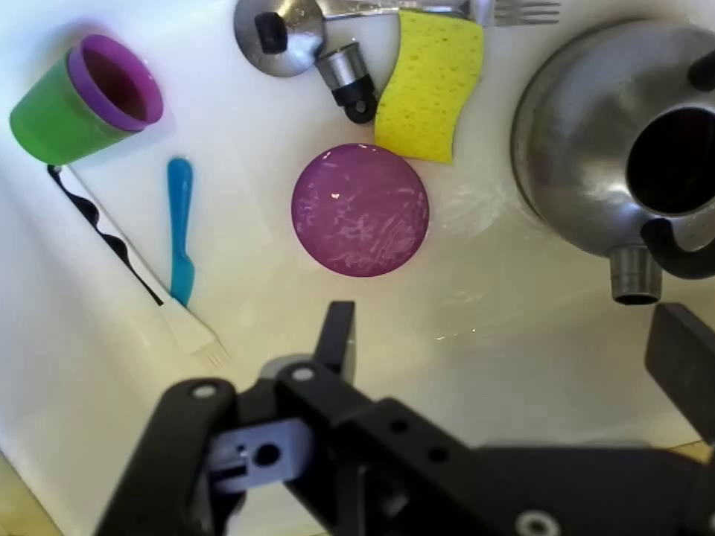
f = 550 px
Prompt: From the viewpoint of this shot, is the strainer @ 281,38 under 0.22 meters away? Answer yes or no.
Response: no

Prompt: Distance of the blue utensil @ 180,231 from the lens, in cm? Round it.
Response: 54 centimeters or so.

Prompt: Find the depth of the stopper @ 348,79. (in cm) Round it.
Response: I'd say 45 centimeters.

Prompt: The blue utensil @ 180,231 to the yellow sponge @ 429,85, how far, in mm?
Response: My estimate is 272 millimeters.

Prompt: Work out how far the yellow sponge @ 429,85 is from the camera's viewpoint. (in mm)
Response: The yellow sponge @ 429,85 sits about 455 millimeters away.

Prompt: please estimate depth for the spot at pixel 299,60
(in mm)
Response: The spot at pixel 299,60 sits about 463 millimeters away.

